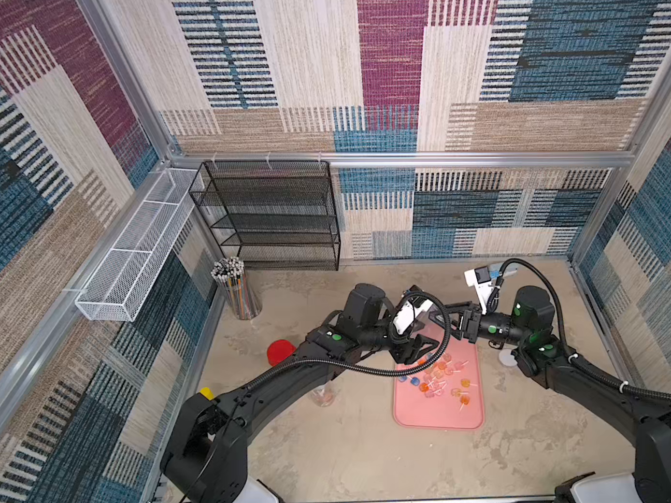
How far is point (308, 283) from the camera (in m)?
1.179
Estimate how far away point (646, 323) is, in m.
0.952
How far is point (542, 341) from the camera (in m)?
0.678
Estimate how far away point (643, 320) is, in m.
0.960
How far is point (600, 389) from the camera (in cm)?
53.2
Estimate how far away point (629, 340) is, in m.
1.017
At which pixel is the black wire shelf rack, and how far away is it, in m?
(269, 215), 1.125 m
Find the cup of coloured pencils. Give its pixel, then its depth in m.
(231, 271), 0.959 m
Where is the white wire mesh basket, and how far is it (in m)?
(165, 204), 0.892 m
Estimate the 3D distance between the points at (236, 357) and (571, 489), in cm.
85.2
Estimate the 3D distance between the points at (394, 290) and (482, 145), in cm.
48.2
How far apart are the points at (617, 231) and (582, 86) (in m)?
0.420
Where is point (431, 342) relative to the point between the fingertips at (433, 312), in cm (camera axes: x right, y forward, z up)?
-0.7, -3.2, -5.9
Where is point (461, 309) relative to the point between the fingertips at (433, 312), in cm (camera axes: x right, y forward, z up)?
4.7, -6.5, 0.8
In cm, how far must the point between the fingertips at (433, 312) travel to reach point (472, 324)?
10.0
